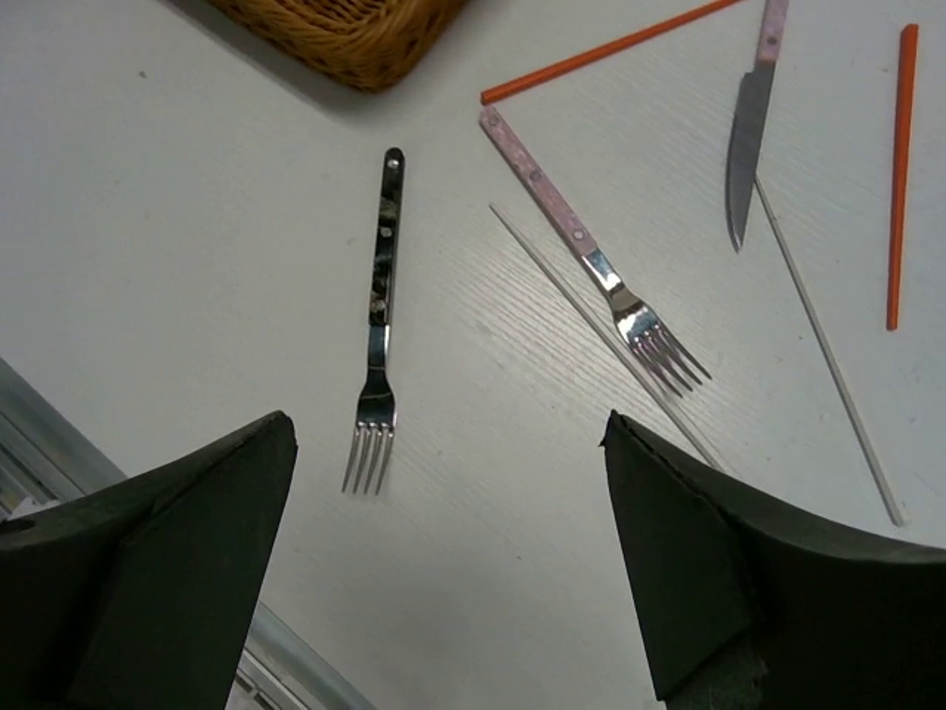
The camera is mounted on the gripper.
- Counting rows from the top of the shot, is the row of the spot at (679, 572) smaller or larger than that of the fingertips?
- Larger
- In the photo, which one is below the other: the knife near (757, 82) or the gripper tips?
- The gripper tips
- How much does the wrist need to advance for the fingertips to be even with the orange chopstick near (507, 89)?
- Approx. 286 millimeters
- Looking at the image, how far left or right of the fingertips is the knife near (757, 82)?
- 180 millimeters to the right
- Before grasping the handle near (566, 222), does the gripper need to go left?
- No
